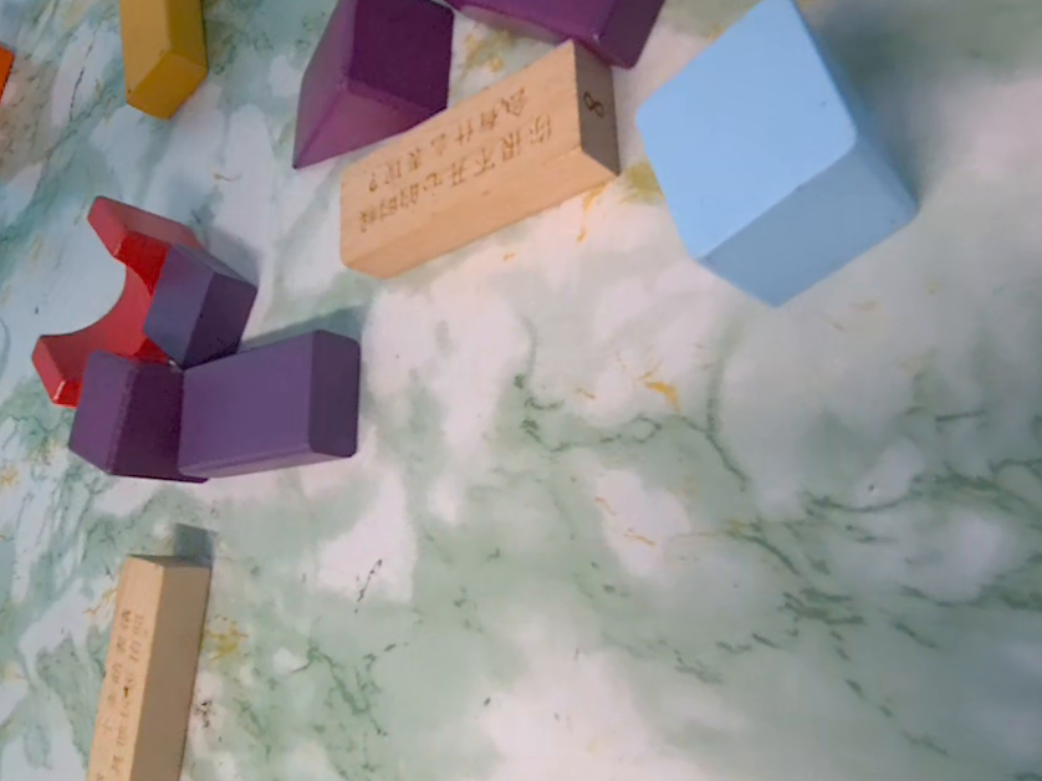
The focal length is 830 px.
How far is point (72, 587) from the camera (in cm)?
28.2
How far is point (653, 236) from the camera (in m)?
0.17
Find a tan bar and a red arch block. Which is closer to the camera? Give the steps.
Tan bar: pixel (521, 146), depth: about 17.4 cm
Red arch block: pixel (132, 233), depth: about 24.6 cm
Compare the depths: 17.4 < 24.6
Answer: tan bar
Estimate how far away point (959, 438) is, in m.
0.13
